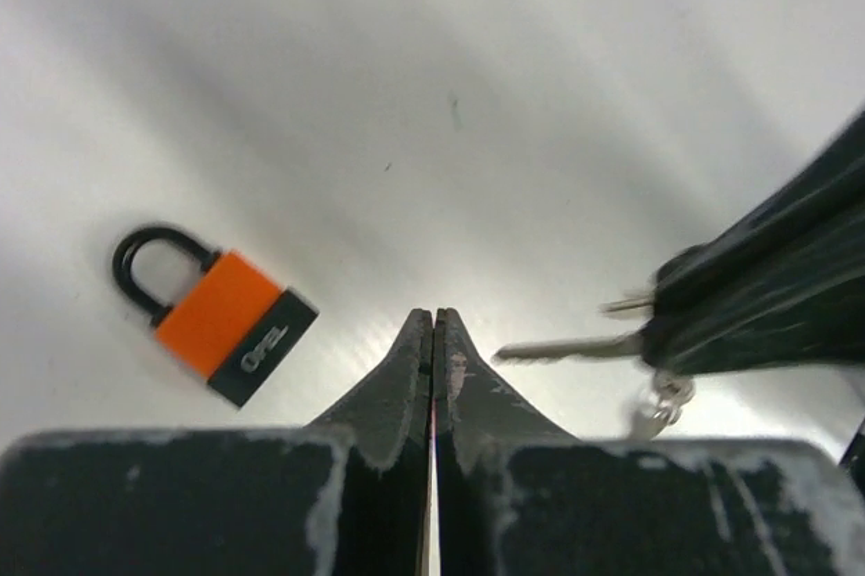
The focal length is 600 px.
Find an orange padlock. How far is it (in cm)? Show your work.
Position in the image: (235, 326)
Opposite edges: (128, 235), (280, 362)
Size in pixels = √((280 − 128)² + (362 − 235)²) = 198 px
Real size ≈ 7.5 cm
Distance = focal length × real size ÷ size in pixels = 600 × 7.5 ÷ 198 = 22.7 cm
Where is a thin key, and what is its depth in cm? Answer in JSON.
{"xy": [565, 351], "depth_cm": 29.1}
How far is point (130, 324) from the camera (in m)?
0.222
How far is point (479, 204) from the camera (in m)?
0.281
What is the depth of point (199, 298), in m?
0.215
